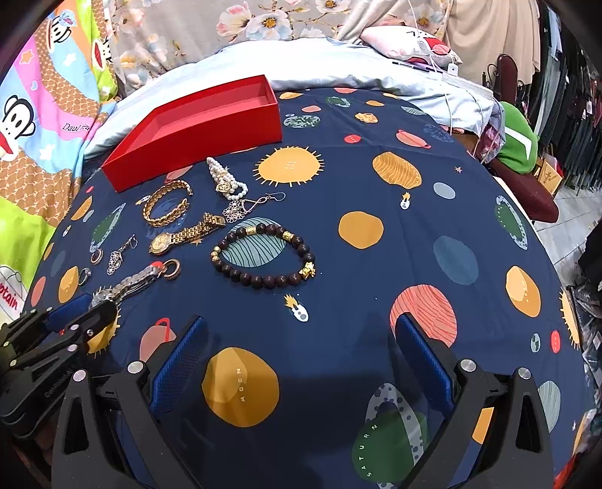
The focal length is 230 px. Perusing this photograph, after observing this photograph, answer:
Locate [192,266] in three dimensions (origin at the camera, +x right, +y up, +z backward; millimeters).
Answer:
(-83, -10, -162)

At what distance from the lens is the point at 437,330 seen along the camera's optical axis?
4.68 inches

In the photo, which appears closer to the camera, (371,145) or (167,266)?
(167,266)

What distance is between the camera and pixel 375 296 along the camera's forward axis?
13.7cm

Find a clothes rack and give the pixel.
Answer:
(571,86)

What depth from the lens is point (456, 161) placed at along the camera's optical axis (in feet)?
0.73

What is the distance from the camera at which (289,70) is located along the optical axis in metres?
0.43

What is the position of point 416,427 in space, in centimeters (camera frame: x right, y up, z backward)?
(6.2, -9.4, -8.8)

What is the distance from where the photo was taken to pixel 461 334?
115mm

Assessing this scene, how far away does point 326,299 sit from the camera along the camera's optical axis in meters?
0.14

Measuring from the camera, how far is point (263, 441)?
9.1 centimetres

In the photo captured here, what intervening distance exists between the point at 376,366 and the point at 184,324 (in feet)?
0.40

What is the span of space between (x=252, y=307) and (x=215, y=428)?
7.9cm

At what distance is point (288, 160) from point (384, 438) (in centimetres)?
24.6

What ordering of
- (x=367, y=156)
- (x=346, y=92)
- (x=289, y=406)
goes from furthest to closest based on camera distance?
1. (x=346, y=92)
2. (x=367, y=156)
3. (x=289, y=406)

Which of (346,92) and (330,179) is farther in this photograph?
(346,92)

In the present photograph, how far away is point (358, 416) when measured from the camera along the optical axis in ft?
0.32

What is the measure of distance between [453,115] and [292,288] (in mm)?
581
